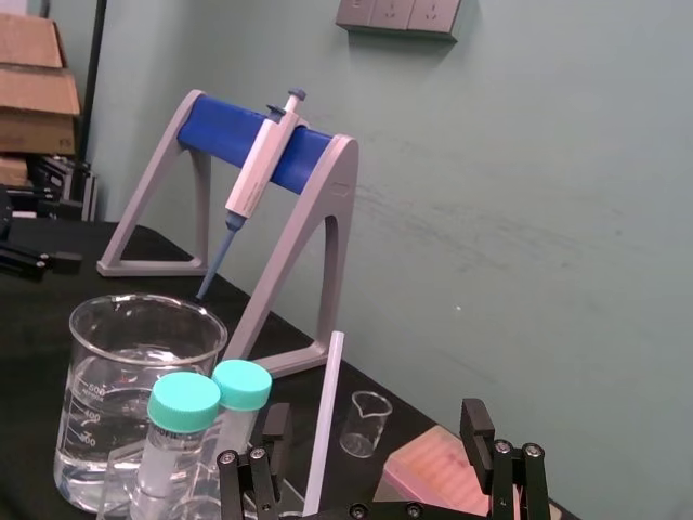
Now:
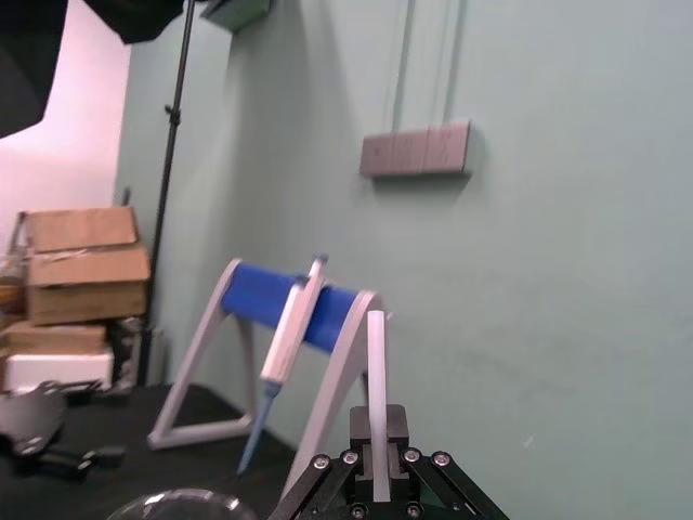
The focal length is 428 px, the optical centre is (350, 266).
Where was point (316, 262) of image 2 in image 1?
[292, 98]
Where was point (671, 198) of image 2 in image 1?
[644, 97]
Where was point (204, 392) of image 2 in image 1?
[151, 233]
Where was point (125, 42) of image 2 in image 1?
out of view
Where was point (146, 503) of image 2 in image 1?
[116, 300]
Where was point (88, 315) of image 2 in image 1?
[7, 146]
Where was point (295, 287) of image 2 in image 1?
[268, 120]
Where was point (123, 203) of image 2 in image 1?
[43, 15]
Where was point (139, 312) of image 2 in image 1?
[68, 152]
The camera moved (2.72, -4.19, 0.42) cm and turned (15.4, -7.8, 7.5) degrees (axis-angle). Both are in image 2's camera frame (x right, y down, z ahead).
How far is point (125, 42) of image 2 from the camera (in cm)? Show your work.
Match in image 1: out of view, so can't triangulate
Depth by eye: about 113.6 cm
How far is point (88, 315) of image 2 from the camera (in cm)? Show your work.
Match in image 1: (7, 146)
Lens distortion: small
With the camera's turn undone = (7, 146) rotated by (-15.4, 7.8, -7.5) degrees = (96, 306)
Shift in y = 306 - 315 = -9 px, too small to triangulate
Depth by eye: about 170.1 cm
